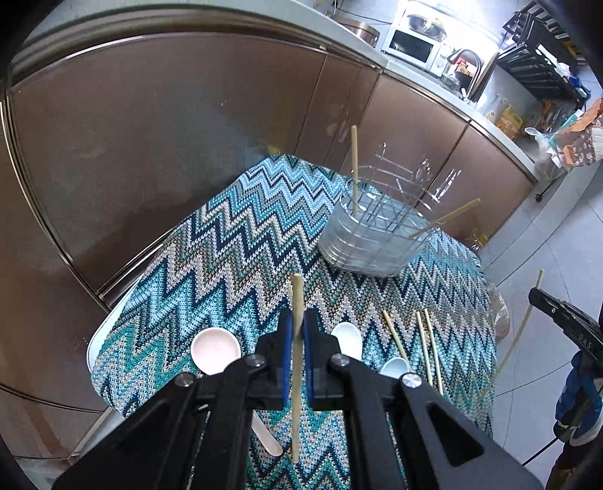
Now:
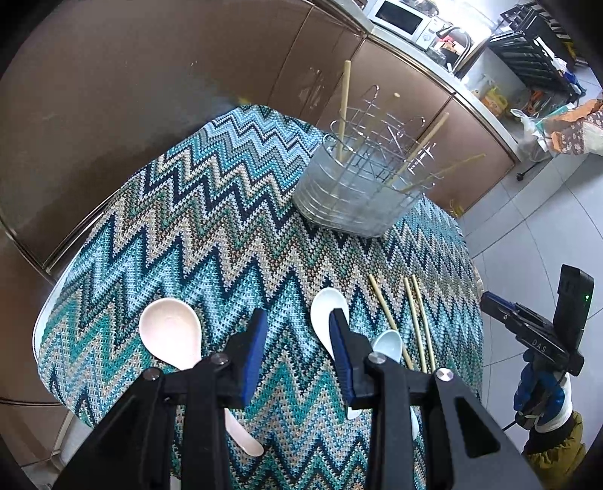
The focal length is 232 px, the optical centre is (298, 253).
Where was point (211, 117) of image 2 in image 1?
[245, 168]
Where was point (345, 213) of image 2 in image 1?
[361, 258]
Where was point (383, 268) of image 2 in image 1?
[397, 304]
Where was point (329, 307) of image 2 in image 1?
[345, 339]
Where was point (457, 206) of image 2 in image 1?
[480, 235]
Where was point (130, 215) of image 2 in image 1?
[181, 259]
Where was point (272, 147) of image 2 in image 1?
[300, 198]
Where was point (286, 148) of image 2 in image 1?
[313, 197]
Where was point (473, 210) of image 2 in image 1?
[497, 237]
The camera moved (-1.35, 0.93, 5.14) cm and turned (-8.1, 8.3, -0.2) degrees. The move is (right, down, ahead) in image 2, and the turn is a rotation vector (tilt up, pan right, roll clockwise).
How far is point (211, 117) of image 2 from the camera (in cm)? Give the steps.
Match in image 1: (245, 168)
Lens distortion: too large to triangulate
Estimated depth ~ 33.3 cm
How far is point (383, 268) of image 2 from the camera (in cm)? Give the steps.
Match in image 1: (397, 304)
Lens distortion: too large to triangulate
Estimated depth ~ 29.3 cm
